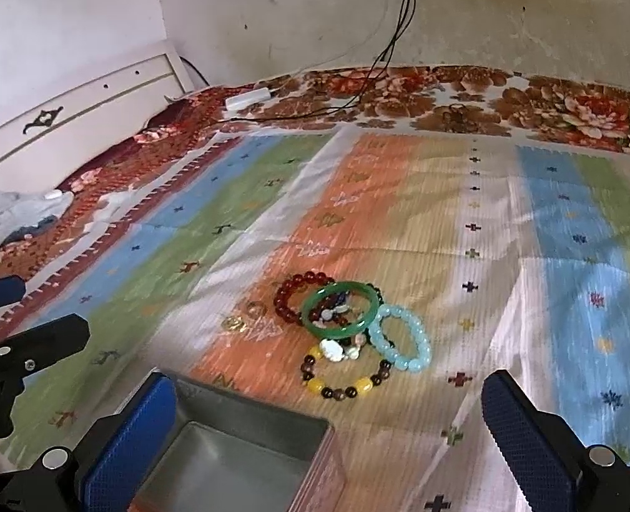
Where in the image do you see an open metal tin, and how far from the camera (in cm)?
[237, 481], 23.6 cm

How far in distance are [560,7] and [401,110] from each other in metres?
0.567

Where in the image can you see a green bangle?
(341, 310)

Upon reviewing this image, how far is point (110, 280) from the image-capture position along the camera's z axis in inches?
18.82

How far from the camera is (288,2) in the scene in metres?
1.022

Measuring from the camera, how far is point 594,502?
1.82 inches

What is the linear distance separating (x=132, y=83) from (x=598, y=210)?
4.376ft

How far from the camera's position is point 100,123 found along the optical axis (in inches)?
39.72

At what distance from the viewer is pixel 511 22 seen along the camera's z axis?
0.805m

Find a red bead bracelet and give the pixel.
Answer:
[288, 291]

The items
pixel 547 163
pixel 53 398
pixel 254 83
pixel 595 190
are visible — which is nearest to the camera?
pixel 53 398

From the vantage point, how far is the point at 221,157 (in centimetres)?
81.2

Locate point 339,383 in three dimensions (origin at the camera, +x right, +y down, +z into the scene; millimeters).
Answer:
(20, 104, 303)

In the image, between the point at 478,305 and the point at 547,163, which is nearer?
the point at 478,305

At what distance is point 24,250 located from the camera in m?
0.591

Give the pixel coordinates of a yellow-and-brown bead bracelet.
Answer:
(344, 369)

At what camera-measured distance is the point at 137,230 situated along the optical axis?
0.587m

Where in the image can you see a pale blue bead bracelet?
(403, 337)

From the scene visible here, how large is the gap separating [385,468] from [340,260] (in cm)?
25.6

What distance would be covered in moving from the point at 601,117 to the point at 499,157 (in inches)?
15.34

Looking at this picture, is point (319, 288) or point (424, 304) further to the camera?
point (319, 288)

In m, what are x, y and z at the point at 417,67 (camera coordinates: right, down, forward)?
(0.289, -0.551, 0.991)
